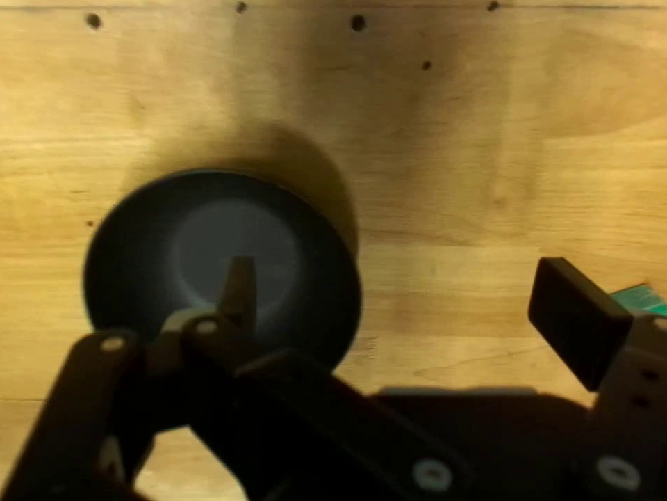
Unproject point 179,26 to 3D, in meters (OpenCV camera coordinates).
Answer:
(-0.095, -0.138, 0.311)

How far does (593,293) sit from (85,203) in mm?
331

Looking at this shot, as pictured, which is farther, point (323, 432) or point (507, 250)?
point (507, 250)

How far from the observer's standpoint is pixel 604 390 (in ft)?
0.297

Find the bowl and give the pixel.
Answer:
(128, 258)

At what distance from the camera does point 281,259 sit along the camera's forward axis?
0.366 m

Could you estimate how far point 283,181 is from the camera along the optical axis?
1.145 ft

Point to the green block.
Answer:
(642, 300)

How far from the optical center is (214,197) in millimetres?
346

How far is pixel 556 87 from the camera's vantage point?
12.96 inches

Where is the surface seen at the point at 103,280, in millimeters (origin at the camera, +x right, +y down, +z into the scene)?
(-152, 20, 330)

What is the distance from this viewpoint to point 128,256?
1.114 feet

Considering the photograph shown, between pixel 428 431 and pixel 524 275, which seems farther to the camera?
pixel 524 275

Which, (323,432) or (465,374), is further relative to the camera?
(465,374)

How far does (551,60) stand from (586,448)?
1.000 feet

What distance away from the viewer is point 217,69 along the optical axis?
321 millimetres

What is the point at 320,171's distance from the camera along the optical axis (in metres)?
0.348

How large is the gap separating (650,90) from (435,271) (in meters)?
0.175

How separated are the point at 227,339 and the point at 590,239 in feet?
1.084
